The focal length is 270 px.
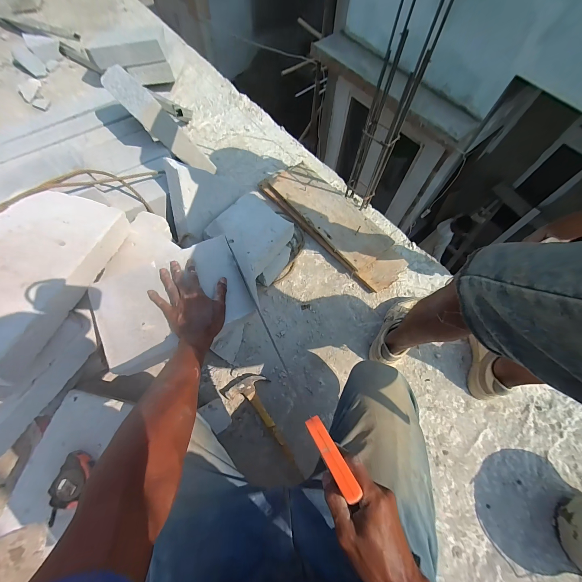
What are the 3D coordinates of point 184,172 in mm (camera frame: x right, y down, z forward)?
(-280, -312, 710)

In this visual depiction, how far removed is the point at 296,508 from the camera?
1.512 ft

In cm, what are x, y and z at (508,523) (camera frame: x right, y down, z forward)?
(53.1, 56.9, 65.9)

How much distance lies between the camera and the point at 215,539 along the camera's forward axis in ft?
1.343

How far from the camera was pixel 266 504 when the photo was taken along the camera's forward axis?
456mm

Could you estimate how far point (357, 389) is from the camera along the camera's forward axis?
1.799 ft

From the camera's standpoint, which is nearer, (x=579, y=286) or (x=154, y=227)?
(x=579, y=286)

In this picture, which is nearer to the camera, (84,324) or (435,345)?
(84,324)

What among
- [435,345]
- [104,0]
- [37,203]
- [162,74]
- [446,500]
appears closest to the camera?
[37,203]

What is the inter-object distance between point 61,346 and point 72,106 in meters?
0.868

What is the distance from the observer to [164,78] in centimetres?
117.3

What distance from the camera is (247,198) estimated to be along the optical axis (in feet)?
2.763

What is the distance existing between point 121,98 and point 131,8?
136.1 centimetres

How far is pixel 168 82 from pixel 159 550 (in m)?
1.576

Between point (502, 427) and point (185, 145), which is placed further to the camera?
point (185, 145)

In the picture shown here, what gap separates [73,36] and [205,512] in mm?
1899

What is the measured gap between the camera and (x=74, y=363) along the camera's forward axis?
608mm

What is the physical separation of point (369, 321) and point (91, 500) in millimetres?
751

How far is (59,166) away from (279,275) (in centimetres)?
67.1

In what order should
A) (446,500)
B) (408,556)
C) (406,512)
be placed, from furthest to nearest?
(446,500) > (406,512) > (408,556)

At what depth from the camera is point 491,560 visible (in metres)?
0.631

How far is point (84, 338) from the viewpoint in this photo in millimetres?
607

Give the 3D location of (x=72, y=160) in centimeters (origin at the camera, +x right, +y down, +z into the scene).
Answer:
(-60.1, -35.8, 74.1)
